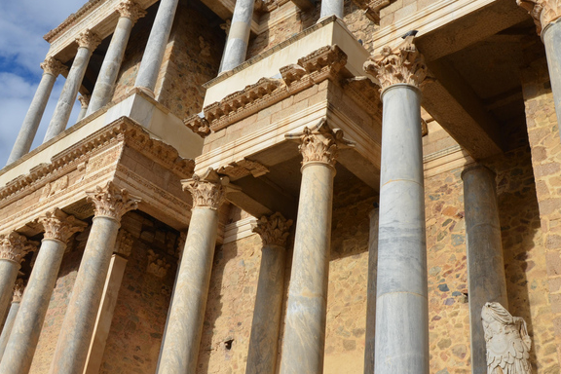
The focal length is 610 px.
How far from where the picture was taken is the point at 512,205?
948 cm

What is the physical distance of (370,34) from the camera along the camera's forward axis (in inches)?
546

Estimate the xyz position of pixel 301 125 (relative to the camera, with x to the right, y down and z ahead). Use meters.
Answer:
(0.33, -0.98, 9.58)

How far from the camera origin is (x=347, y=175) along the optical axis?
38.8 feet

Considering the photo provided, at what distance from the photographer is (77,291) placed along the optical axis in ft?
37.9

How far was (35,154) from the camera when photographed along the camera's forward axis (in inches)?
612

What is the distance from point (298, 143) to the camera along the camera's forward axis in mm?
9560

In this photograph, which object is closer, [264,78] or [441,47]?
[441,47]

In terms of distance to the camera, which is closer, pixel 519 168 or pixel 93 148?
pixel 519 168

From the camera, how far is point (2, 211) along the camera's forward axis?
15633 millimetres

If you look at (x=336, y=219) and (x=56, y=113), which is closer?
(x=336, y=219)

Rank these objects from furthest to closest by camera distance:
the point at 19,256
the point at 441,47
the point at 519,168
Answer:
the point at 19,256 > the point at 519,168 > the point at 441,47

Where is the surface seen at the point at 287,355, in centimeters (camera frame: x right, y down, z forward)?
(10, 217, 789)

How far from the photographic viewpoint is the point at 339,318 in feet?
36.5

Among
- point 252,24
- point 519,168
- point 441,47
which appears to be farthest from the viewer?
point 252,24

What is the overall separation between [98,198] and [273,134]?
14.5 ft

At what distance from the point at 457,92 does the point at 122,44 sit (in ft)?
33.5

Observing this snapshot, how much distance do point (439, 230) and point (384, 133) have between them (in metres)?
3.32

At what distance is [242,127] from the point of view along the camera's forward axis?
10.7 metres

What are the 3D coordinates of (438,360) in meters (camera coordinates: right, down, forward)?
(2.42, 2.66, 9.28)

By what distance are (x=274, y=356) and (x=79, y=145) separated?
639 cm

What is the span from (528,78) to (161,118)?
827cm

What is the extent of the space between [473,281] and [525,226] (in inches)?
49.0
